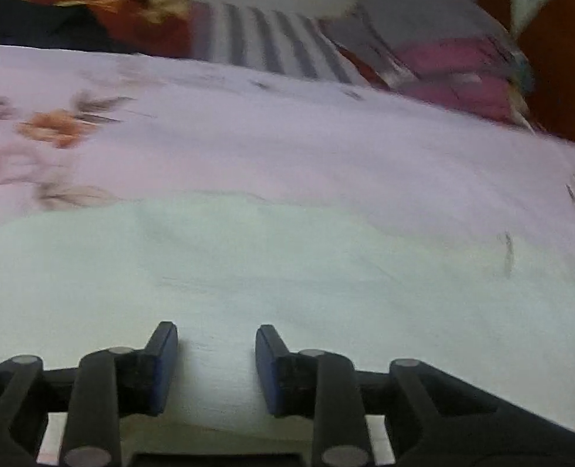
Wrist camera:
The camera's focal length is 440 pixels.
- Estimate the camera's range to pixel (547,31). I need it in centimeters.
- About 126.4 cm from the camera.
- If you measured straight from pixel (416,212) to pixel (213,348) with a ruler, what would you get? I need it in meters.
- The distance is about 0.189 m.
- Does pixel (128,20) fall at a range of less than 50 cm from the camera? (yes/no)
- no
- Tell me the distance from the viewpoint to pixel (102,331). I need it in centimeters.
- Depth: 17.8 cm.
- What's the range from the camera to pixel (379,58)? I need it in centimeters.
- 131.4 cm or so.
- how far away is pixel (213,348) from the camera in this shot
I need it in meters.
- Roughly 0.188 m from the viewpoint.
